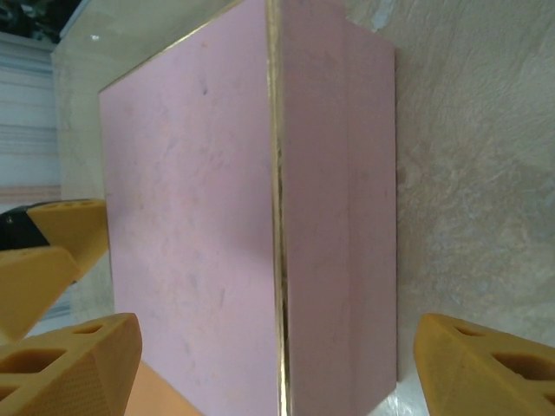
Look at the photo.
Query: Looking at this photo, what's the depth of pixel 488,296 (inches)?
Result: About 4.7 inches from the camera.
Query: For this image, determine the depth of pixel 372,297. Give it in inches.
Result: Pixel 372,297 sits about 5.1 inches away.
Query: How far away from the viewer does pixel 222,321 sit (inches)?
Result: It's roughly 4.7 inches from the lens.
